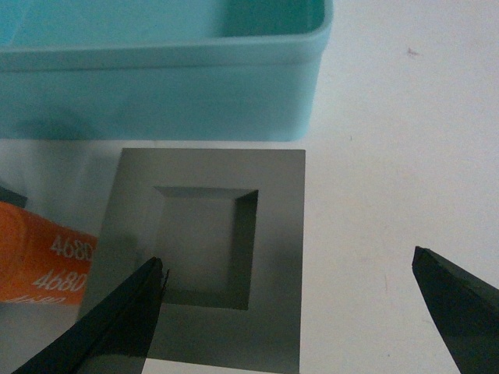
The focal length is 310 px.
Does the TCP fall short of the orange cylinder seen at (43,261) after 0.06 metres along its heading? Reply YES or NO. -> NO
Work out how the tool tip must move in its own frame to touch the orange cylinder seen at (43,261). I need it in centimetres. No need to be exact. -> 11 centimetres to the left / 3 centimetres down / 3 centimetres forward
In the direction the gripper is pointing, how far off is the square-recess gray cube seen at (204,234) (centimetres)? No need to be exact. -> 4 centimetres
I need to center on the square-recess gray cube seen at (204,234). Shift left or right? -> left
